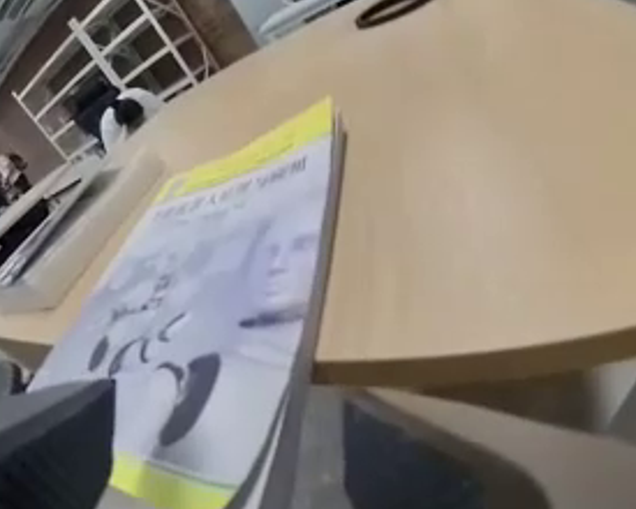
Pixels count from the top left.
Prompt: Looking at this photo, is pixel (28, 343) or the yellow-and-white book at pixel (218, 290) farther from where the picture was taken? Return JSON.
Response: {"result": "pixel (28, 343)"}

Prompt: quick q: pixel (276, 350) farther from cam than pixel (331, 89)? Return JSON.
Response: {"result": false}

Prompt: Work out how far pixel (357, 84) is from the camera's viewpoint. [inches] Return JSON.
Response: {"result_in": 13.4}

